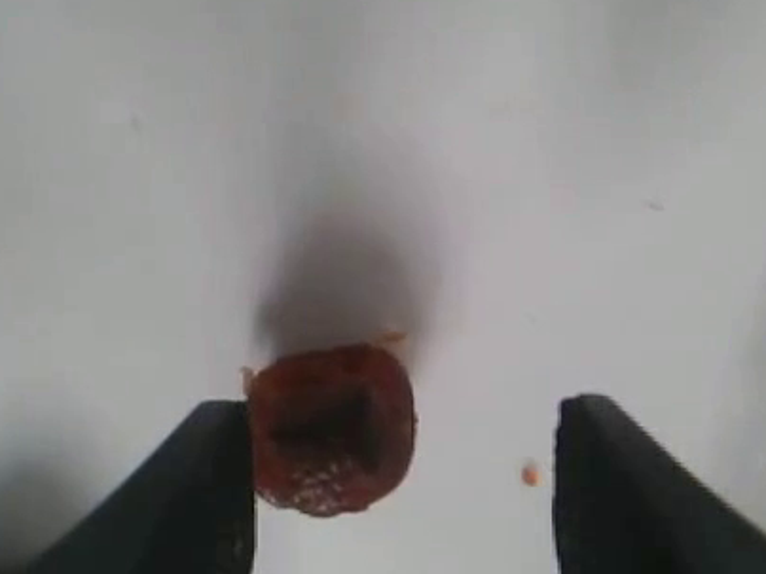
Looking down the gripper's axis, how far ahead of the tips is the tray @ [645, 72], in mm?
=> around 43 mm
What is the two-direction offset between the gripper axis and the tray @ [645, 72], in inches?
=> right: 1.5 in, up: 1.7 in
